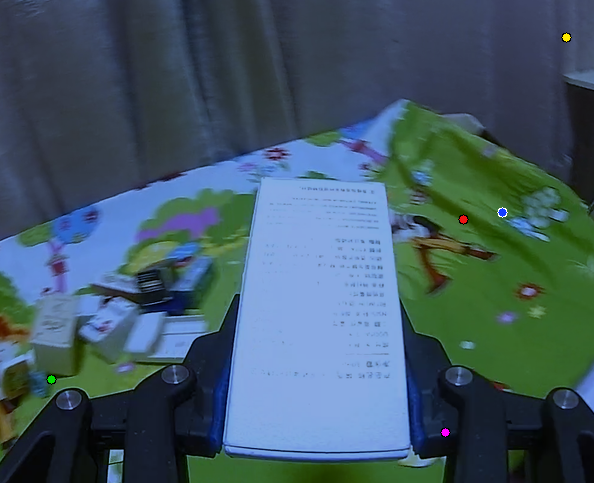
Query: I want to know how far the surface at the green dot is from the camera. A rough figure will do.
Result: About 14 in
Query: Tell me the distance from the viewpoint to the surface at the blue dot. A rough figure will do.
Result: About 18 in
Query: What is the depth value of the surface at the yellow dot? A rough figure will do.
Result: About 28 in
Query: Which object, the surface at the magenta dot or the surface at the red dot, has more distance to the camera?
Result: The surface at the red dot
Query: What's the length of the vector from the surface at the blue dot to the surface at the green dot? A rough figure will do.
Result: About 25 in
